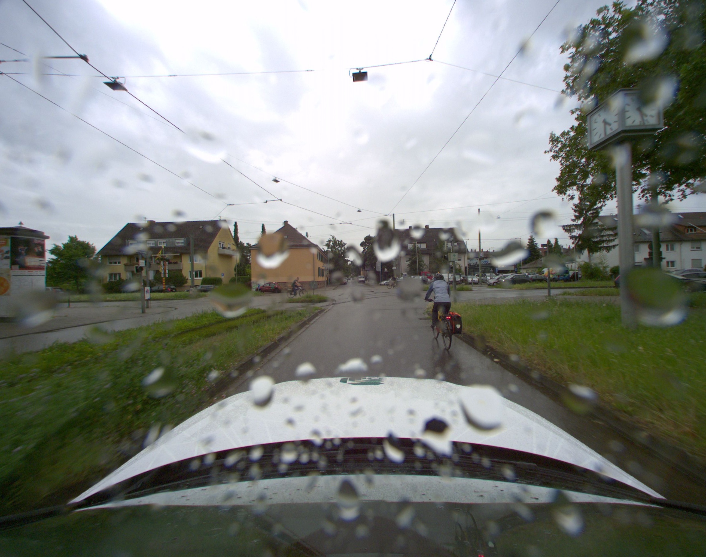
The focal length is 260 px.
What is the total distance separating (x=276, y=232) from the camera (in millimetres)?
43641

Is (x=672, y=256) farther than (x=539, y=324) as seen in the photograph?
Yes

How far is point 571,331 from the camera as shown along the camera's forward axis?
4853 mm

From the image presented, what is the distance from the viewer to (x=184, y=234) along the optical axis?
48.2m

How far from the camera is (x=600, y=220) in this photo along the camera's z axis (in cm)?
4452

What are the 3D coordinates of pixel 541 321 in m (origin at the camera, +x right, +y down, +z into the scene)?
(4.04, 0.95, 5.80)

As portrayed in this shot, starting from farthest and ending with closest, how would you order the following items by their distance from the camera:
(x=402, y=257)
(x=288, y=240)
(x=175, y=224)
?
(x=402, y=257)
(x=175, y=224)
(x=288, y=240)

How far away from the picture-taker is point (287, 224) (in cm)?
4471

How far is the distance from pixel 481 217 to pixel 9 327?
46362 millimetres

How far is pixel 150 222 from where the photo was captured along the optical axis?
51513 millimetres

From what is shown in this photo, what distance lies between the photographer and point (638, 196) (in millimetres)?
13124

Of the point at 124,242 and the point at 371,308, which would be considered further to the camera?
the point at 124,242

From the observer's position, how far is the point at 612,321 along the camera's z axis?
549 centimetres

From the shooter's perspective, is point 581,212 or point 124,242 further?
point 124,242

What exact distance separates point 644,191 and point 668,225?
52.0 meters

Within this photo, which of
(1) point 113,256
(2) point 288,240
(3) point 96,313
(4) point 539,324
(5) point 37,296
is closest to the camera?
(4) point 539,324

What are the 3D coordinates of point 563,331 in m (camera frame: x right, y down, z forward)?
(3.99, 1.05, 5.14)

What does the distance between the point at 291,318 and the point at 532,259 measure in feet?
279

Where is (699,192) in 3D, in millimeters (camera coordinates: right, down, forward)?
(19164, -4700, 14836)

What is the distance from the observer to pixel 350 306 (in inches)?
559

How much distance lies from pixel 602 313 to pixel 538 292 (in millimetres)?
17945

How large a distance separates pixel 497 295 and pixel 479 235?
2419cm

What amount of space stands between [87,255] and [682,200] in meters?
66.7
